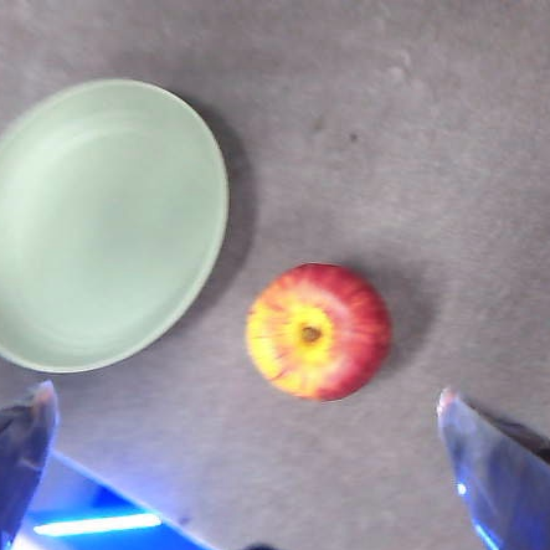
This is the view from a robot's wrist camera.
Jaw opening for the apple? 6.6 centimetres
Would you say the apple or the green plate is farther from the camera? The green plate
